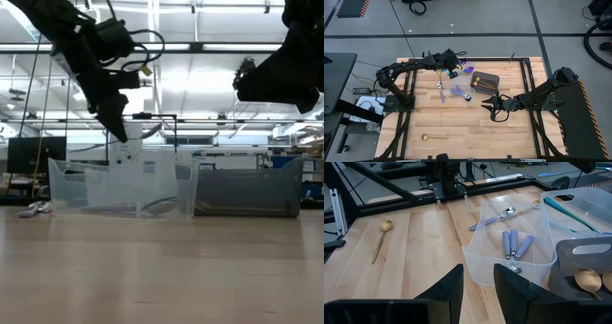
Q: if the hand moves 6 centimetres straight ahead, does it still fall short of the dark bin seen at [584, 249]
Answer in JSON.
A: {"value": true}
Q: distance left right from fingers to the dark bin seen at [584, 249], in centimeters? Answer in JSON. Use signs: + is right.
A: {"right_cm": 18.2}
